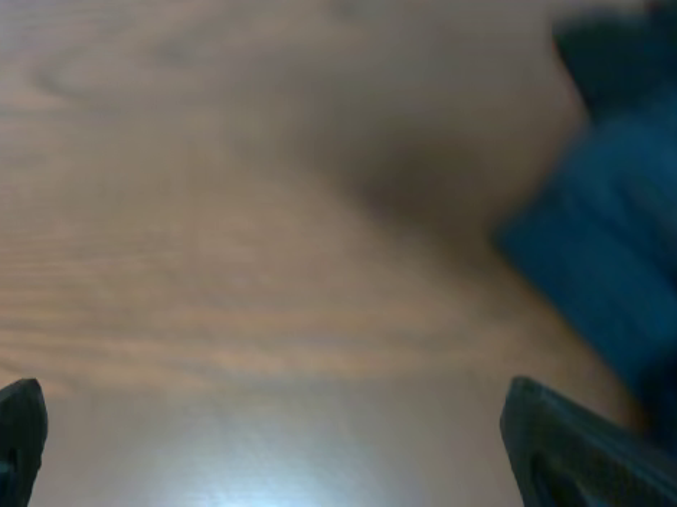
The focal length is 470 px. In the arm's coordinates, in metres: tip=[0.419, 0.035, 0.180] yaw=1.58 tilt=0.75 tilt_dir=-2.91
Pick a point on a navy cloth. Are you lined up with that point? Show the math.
Navy cloth: pixel (618, 241)
Going straight down, the gripper lands at: (338, 398)
Error right in the image ≈ 0.152 m
Error up in the image ≈ 0.080 m
Image right, in the arm's axes = (cos(yaw), sin(yaw)) = (cos(1.58), sin(1.58)) = (-0.009, 1.000)
Image up, in the arm's axes = (-sin(yaw), cos(yaw)) = (-1.000, -0.009)
Move = error right * image right + error up * image up = 0.152 * (-0.009, 1.000) + 0.080 * (-1.000, -0.009) = (-0.081, 0.151) m
New position = tip + move = (0.419, 0.035) + (-0.081, 0.151) = (0.338, 0.186) m
Distance to move = sqrt((-0.081)^2 + 0.151^2) = 0.171 m
Lined up (within 0.02 m)? 0.171 >= 0.02, so no
